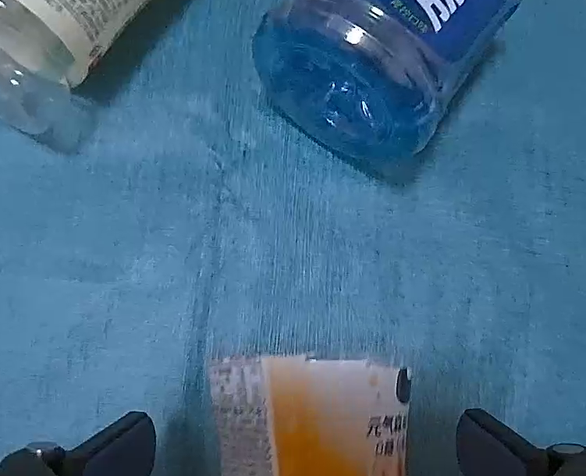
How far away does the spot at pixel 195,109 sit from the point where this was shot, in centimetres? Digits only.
21.0
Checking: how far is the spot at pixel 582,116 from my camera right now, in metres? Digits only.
0.227
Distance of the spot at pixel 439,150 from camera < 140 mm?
No.
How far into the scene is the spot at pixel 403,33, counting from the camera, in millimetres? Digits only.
155
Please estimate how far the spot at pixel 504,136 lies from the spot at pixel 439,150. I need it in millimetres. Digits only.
30
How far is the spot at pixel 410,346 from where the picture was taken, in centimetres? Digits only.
19.8
